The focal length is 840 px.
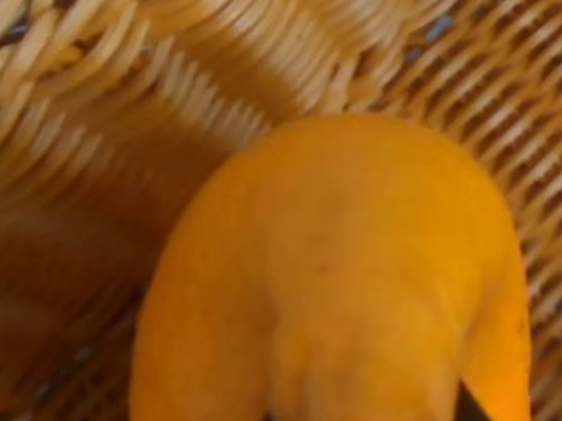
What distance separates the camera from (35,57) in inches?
5.19

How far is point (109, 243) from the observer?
0.610 feet

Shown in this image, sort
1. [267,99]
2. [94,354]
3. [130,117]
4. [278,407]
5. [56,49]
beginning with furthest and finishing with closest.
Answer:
[94,354], [267,99], [130,117], [56,49], [278,407]

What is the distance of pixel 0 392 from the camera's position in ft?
0.66

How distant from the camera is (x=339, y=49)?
19.5 centimetres

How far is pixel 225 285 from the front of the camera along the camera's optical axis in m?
0.12

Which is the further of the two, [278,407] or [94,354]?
[94,354]

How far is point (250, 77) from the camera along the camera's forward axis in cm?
17.5

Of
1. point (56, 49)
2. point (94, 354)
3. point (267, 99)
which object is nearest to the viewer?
point (56, 49)

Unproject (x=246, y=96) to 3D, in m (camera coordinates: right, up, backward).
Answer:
(-0.007, 0.024, -0.180)

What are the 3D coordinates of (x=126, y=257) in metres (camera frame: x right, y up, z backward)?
(-0.035, -0.010, -0.194)

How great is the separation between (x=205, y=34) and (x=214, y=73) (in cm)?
1.3

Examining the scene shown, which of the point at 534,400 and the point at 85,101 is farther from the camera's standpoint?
the point at 534,400

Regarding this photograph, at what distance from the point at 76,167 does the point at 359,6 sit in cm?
7.1

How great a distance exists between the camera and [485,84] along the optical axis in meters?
0.21

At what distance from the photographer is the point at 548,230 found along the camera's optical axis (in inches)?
8.30

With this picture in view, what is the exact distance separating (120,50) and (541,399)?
135 millimetres

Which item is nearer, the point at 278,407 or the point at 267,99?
the point at 278,407

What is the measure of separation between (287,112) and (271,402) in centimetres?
11.0

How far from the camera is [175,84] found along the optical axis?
15.9 cm

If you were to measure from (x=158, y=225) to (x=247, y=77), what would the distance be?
0.137ft

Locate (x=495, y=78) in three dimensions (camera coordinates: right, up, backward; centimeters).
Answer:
(5.5, 3.4, -21.2)

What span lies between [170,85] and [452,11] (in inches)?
3.51
